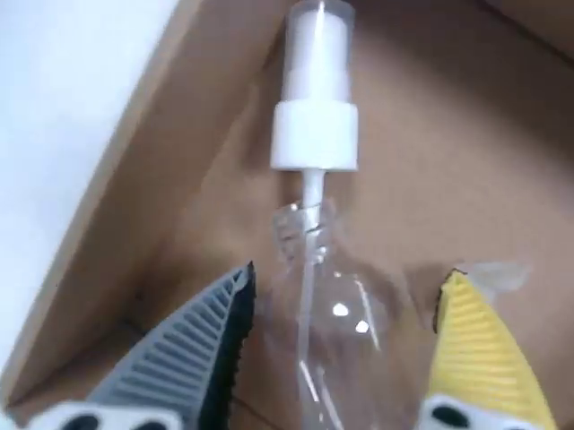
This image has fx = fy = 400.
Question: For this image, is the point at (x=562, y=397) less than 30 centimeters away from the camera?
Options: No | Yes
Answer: Yes

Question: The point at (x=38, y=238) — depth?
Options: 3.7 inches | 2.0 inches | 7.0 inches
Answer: 7.0 inches

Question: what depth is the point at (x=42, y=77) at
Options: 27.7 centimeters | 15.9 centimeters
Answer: 15.9 centimeters

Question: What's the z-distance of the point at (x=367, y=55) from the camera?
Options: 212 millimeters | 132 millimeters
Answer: 132 millimeters

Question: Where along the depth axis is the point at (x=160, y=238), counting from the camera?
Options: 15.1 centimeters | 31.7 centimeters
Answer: 15.1 centimeters

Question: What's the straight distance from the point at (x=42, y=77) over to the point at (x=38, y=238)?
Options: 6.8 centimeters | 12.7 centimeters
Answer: 6.8 centimeters

